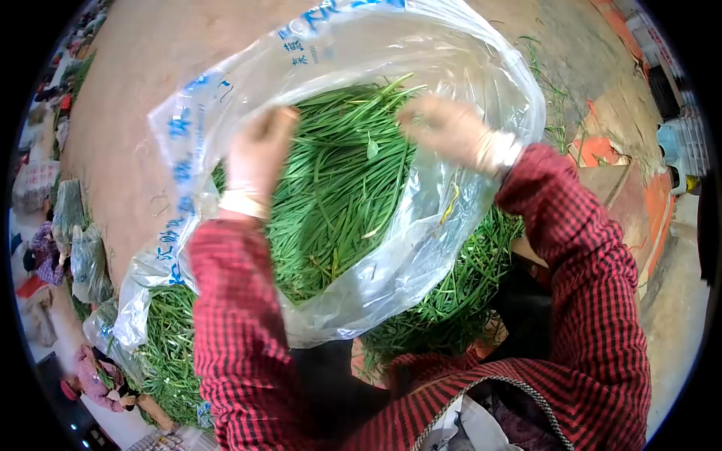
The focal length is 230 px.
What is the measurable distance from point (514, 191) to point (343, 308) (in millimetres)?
326

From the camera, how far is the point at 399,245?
0.37 metres

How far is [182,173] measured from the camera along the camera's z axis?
0.584ft

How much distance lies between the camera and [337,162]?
41.3 centimetres

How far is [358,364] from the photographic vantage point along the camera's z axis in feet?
2.16

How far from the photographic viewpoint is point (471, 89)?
11.61 inches

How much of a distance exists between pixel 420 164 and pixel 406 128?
0.344ft

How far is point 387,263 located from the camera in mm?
373

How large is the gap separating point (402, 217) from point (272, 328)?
26.8cm

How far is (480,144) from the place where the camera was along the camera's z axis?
0.23 meters

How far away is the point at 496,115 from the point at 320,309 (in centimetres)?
43.7

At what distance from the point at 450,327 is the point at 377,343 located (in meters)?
0.24

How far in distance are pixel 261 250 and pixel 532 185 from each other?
28.7cm

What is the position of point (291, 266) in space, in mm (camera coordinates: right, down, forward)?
(-140, 74, 430)

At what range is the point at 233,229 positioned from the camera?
18.4cm

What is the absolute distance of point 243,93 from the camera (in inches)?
11.76

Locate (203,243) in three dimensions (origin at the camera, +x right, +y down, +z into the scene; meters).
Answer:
(-0.153, 0.014, 0.180)

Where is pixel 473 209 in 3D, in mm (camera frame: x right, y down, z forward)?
(178, -31, 344)

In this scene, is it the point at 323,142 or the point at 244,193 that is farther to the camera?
the point at 323,142
